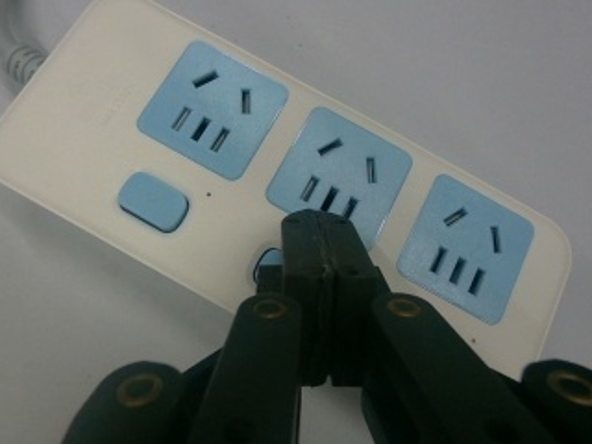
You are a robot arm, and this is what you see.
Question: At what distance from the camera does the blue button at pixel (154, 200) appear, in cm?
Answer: about 10.7cm

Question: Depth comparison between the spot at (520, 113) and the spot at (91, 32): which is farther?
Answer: the spot at (520, 113)

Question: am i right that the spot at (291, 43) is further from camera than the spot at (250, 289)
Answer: yes

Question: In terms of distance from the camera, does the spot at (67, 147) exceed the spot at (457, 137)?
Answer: no

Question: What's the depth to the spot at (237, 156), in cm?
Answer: about 11.4cm

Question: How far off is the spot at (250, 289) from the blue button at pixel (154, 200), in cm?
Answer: about 3.6cm

